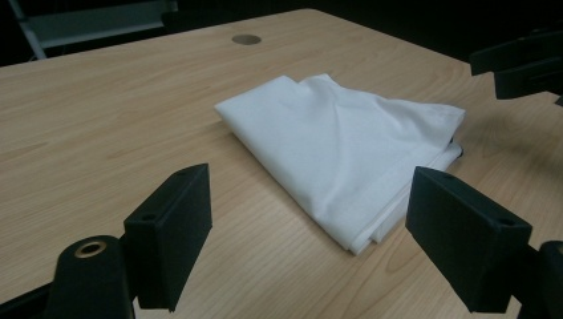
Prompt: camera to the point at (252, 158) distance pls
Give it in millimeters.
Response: 265 millimeters

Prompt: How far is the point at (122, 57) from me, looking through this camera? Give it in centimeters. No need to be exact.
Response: 40 centimeters

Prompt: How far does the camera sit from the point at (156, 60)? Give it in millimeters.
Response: 404 millimeters

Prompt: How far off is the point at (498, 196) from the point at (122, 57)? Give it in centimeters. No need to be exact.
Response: 48 centimeters

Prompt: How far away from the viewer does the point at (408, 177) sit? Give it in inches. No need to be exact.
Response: 9 inches

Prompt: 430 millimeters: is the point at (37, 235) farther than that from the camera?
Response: no

